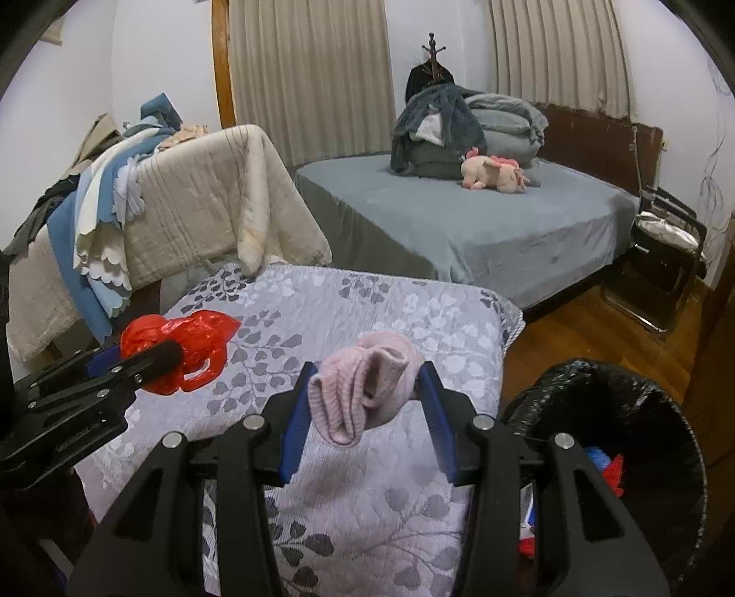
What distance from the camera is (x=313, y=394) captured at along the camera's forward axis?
0.106 meters

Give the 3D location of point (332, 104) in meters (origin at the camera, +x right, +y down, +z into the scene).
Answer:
(-0.330, -1.756, 2.053)

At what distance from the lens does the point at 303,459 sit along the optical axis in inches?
9.36

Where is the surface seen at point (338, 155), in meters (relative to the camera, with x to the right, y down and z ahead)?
(-0.288, -1.350, 2.361)

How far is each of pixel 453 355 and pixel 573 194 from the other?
52.99 inches

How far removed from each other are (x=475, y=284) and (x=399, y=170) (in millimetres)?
970

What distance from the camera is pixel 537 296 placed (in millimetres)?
895

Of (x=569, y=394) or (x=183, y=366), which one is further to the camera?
(x=569, y=394)

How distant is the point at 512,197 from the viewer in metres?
0.977

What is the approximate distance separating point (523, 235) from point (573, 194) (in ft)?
2.363

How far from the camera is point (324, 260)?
74.0 centimetres

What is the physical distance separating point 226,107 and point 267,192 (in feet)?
6.961

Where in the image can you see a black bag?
[643,413]

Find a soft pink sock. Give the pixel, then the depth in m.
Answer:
[363,391], 0.114 m

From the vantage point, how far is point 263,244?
505 millimetres

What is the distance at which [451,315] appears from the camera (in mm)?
387

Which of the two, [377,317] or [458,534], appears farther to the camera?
[377,317]

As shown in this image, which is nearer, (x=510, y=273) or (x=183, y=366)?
(x=183, y=366)

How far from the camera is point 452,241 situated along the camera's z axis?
67.9cm
